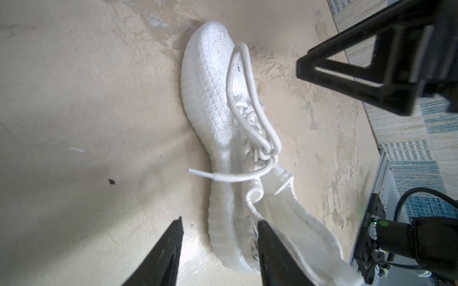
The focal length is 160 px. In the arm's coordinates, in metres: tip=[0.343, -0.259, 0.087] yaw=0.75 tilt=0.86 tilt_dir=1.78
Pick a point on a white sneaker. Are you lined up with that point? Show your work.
White sneaker: pixel (252, 195)
Going straight down, the gripper lands at: (179, 211)
Offset right in the picture ≈ 0.037 m
Offset up in the picture ≈ 0.016 m
Picture right, in the arm's axes = (cos(yaw), sin(yaw)) = (cos(0.75), sin(0.75)) = (0.732, 0.682)
Picture up, in the arm's axes = (-sin(yaw), cos(yaw)) = (-0.682, 0.732)
Move = offset right × picture right + offset up × picture up = 0.037 × (0.732, 0.682) + 0.016 × (-0.682, 0.732) = (0.016, 0.037) m
Target = tip + move = (0.343, -0.259) + (0.016, 0.037) = (0.359, -0.222) m
Distance to move = √(0.016² + 0.037²) = 0.040 m
Lined up (within 0.02 m)? 0.040 ≥ 0.02, so no
